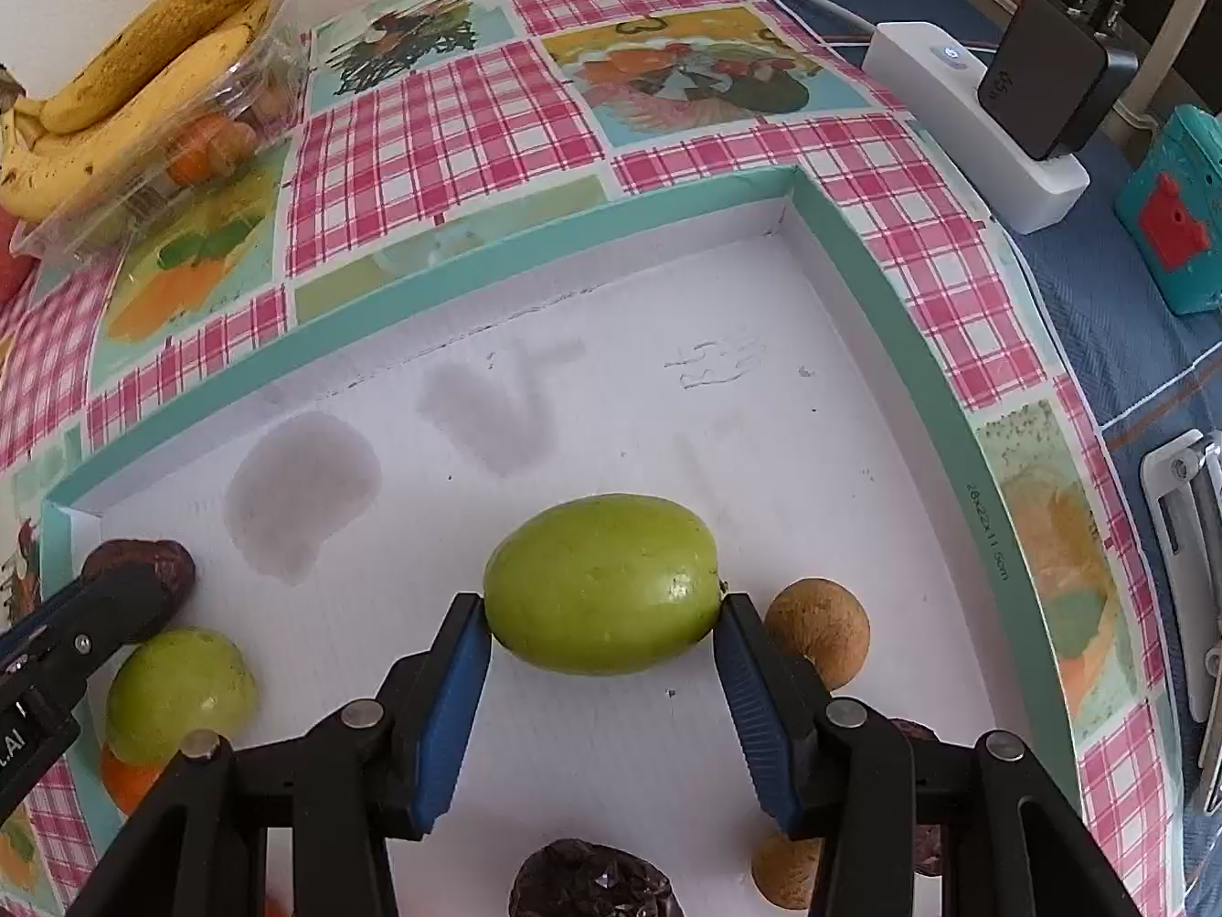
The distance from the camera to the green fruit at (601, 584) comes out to 10.3 centimeters.
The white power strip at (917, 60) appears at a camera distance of 16.8 centimeters.
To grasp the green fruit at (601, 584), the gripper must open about 4.8 centimeters.
